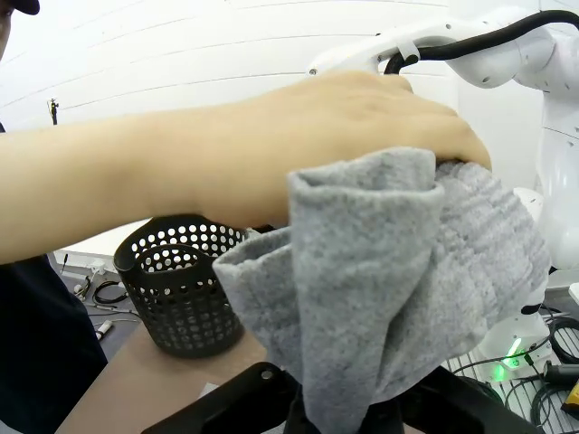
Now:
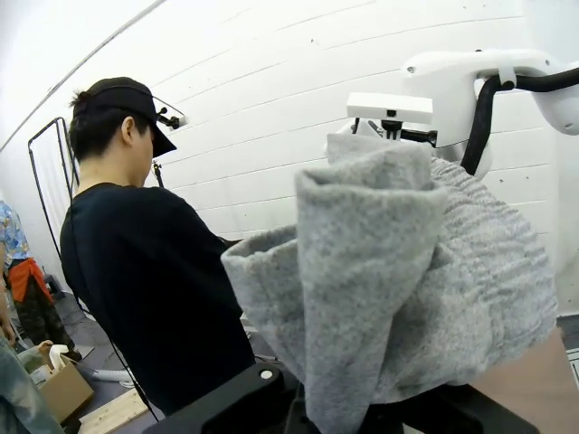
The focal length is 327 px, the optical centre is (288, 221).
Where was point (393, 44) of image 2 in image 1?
[303, 13]
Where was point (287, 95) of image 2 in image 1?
[190, 49]
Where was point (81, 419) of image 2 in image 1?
out of view
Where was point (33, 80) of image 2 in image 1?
out of view
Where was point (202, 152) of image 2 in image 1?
[101, 98]
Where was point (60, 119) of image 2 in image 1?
out of view
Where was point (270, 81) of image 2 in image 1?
[177, 34]
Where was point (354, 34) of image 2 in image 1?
out of view
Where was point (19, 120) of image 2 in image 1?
out of view
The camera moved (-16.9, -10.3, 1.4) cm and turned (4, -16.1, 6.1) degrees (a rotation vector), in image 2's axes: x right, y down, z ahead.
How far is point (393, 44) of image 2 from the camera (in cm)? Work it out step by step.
Same point in image 1: (303, 13)
Lens distortion: too large to triangulate
Estimated depth ≈ 156.7 cm
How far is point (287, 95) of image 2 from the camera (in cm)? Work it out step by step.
Same point in image 1: (190, 49)
Lens distortion: too large to triangulate
Estimated depth ≈ 185.9 cm
